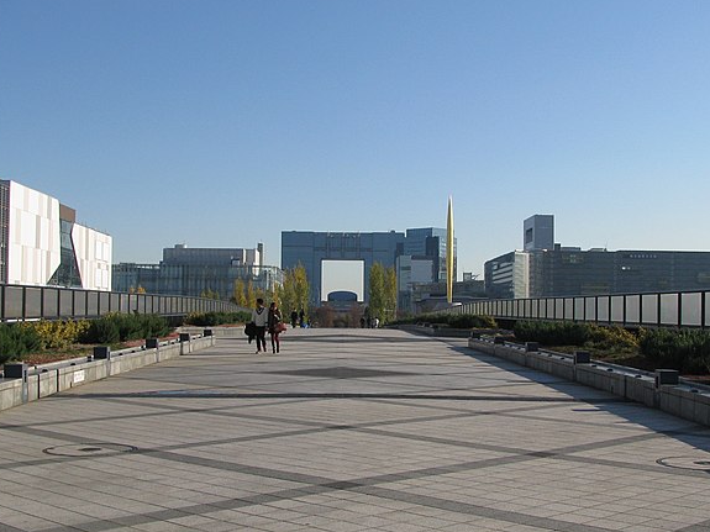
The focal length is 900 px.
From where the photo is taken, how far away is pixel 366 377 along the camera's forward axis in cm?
2020

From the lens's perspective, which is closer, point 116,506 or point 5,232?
point 116,506

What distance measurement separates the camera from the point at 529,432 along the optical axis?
11783 millimetres

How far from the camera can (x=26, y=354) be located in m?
17.9

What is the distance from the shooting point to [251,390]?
16.9 m

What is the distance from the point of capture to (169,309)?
47280 mm

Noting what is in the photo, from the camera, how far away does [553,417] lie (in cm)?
1329

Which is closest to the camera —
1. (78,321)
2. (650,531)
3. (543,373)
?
(650,531)

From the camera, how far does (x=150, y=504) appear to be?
7.38 metres

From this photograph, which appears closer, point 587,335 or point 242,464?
point 242,464

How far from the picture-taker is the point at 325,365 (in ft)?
77.1

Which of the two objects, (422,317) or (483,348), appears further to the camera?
(422,317)

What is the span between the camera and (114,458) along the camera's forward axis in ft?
31.2

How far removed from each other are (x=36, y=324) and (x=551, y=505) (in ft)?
58.7

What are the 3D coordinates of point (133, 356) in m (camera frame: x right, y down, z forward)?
(-5.38, 2.20, 21.88)

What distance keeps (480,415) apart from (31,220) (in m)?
63.9

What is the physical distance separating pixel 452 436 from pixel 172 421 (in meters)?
4.01

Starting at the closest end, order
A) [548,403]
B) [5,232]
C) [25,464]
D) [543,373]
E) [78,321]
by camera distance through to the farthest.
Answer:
[25,464] → [548,403] → [543,373] → [78,321] → [5,232]

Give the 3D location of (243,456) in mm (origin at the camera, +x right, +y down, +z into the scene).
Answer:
(-1208, 2069, 9723)

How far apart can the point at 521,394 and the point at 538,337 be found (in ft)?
42.9

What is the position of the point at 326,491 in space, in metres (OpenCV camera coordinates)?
(-0.25, 2.00, 7.89)

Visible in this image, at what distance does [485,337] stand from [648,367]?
16.1 metres

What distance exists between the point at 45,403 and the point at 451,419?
6550 mm
